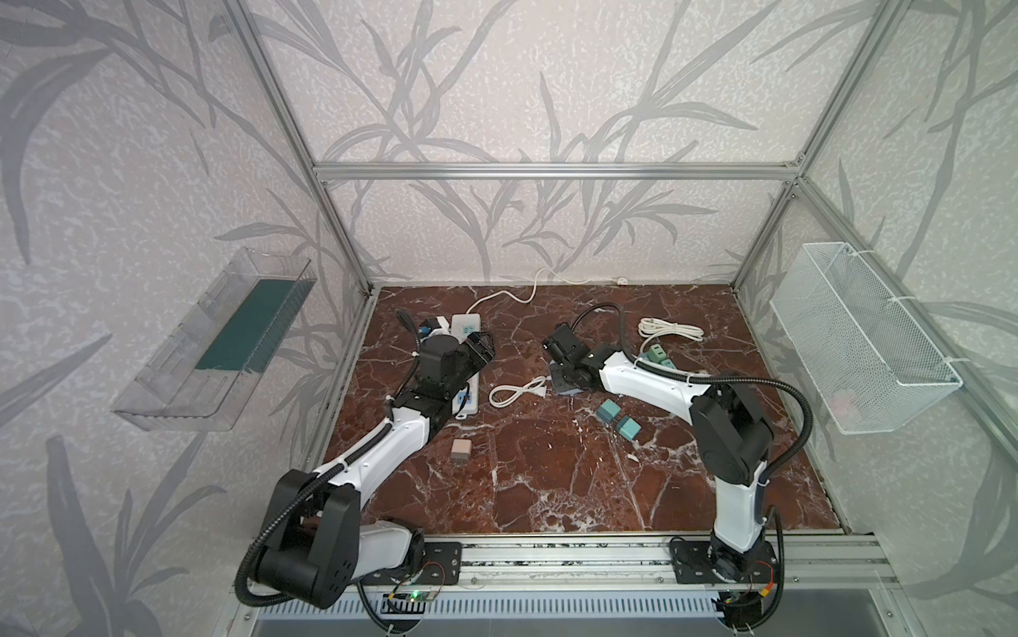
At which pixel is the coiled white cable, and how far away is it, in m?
(647, 328), 1.112 m
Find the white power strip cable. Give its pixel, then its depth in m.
(621, 281), 1.258 m
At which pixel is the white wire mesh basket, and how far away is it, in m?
(871, 378), 0.773 m
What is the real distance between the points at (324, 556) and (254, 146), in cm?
80.0
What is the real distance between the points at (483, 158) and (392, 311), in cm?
53.0
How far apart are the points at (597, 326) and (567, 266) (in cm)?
22.9
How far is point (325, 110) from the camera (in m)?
0.872
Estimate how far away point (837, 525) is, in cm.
81.2
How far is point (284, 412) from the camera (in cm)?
89.5
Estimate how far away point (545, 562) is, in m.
0.769
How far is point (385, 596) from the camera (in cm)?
72.1
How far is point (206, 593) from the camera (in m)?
0.683
